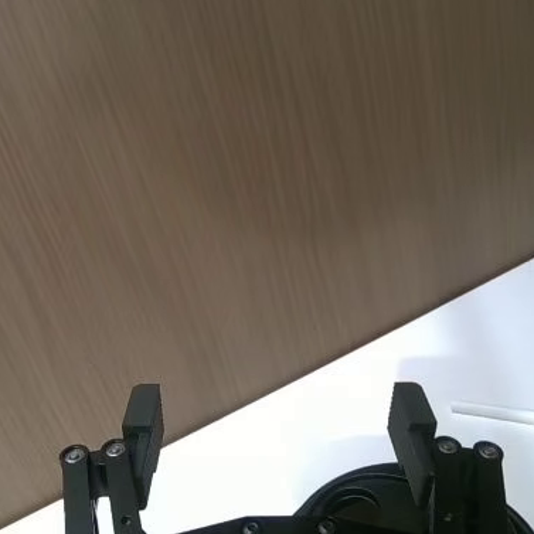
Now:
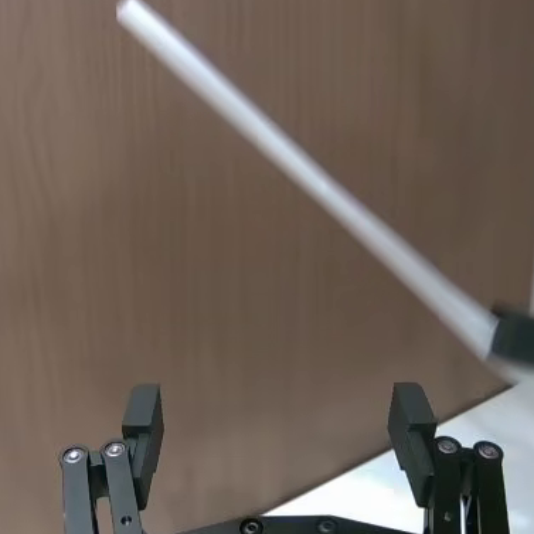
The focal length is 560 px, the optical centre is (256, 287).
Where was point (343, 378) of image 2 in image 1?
[496, 155]
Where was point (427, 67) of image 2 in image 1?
out of view
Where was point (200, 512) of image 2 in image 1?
[342, 318]
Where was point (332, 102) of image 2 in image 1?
out of view
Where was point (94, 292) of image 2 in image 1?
[167, 75]
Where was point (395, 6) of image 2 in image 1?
out of view
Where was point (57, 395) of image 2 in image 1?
[155, 199]
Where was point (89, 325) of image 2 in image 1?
[172, 115]
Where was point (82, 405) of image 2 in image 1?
[185, 208]
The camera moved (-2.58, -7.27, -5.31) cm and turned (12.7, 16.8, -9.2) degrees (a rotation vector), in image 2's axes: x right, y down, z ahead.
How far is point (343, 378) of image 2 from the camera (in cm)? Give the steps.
Same point in image 1: (496, 155)
Lens distortion: small
Corrected for the turn = (496, 155) rotated by (-12.7, -16.8, 9.2) degrees = (323, 310)
Disparity in y = 310 − 378 = -68 px
Pixels from centre = 310 − 287 = 23 px
Depth = (focal length × move down − pixels from centre × move ahead) ÷ disparity = (560 × (-7.27) − 23 × (-5.31)) ÷ (-68) = (-4071.2 − (-122.13)) ÷ (-68) = -3949.07 ÷ (-68) = 58.1 cm
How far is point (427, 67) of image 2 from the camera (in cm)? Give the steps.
Same point in image 1: out of view, so can't triangulate
Depth ≈ 55.2 cm
